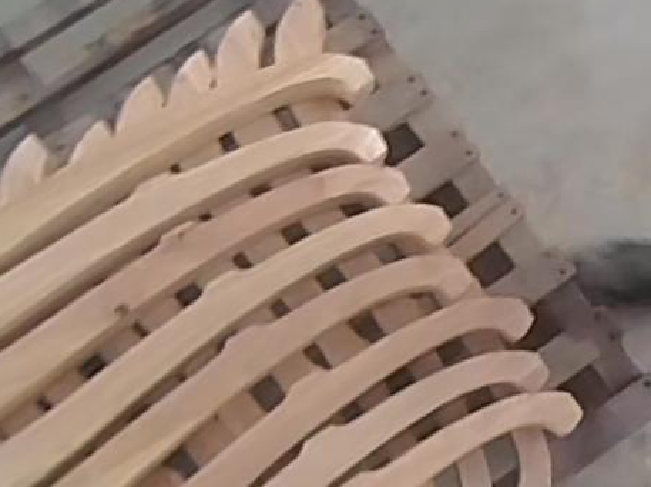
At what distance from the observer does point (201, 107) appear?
46.16 inches

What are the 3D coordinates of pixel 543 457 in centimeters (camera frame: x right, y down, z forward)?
(25.6, 25.2, 107.6)

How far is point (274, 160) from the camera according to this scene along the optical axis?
1.151 m

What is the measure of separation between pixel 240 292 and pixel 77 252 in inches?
7.61

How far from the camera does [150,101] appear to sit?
121.6 cm

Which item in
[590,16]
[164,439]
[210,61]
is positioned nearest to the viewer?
[164,439]

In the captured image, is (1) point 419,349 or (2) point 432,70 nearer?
(1) point 419,349

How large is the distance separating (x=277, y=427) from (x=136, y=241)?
11.00 inches

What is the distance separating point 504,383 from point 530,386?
1.22 inches

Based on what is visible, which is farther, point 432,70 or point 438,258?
point 432,70

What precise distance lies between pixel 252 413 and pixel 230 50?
0.482 metres

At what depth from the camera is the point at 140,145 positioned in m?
1.165

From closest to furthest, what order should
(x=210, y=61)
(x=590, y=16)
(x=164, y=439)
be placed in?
(x=164, y=439) → (x=210, y=61) → (x=590, y=16)

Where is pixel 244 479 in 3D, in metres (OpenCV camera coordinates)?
(-0.090, 0.263, 1.037)

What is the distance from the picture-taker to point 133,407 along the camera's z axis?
1076 millimetres

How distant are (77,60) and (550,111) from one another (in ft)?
2.203

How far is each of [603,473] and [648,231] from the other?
33.9 centimetres

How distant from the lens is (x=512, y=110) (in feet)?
4.395

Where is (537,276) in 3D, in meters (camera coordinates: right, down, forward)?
(0.271, 0.043, 1.185)

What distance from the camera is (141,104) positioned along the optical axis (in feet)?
3.983

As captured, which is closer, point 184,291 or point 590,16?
point 184,291

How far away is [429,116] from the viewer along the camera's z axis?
129.4 cm

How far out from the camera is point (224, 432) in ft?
3.738
